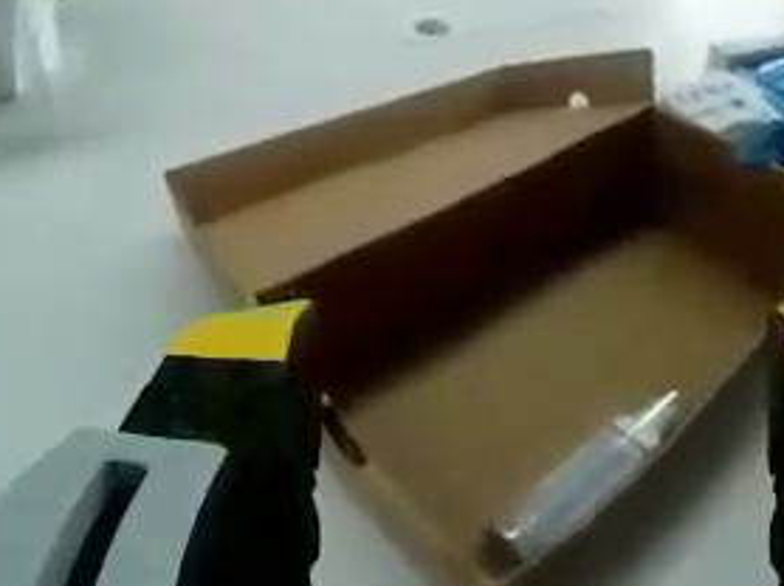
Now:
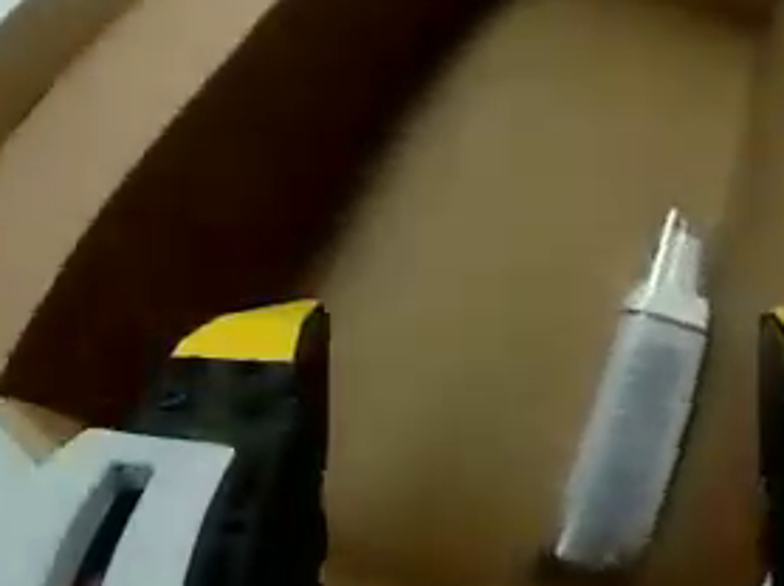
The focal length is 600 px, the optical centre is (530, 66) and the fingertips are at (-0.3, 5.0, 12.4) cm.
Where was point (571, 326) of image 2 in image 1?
[575, 428]
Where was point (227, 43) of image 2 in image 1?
[423, 210]
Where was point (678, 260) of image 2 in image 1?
[660, 415]
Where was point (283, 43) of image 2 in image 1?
[455, 223]
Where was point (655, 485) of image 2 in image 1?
[576, 516]
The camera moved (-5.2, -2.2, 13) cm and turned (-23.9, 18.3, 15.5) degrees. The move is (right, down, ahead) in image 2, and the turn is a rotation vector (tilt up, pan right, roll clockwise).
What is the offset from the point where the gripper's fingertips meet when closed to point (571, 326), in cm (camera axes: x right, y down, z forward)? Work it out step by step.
Match in image 1: (575, 428)
Lens distortion: too large to triangulate
Depth by eye ≈ 18.6 cm
Right of the camera ≈ 1.4 cm
Down from the camera ≈ 8.7 cm
Offset = (right, down, depth) - fingertips = (1.4, 8.7, 18.6) - (-0.3, 5.0, 12.4) = (1.7, 3.7, 6.2) cm
Would the fingertips close on that exact spot? no
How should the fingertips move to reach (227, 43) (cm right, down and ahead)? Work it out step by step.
Match in image 1: (423, 210)
Lens distortion: too large to triangulate
Depth by eye ≈ 14.6 cm
Right of the camera ≈ -8.1 cm
Down from the camera ≈ -0.6 cm
Offset = (right, down, depth) - fingertips = (-8.1, -0.6, 14.6) - (-0.3, 5.0, 12.4) = (-7.8, -5.6, 2.2) cm
Would the fingertips close on that exact spot? no
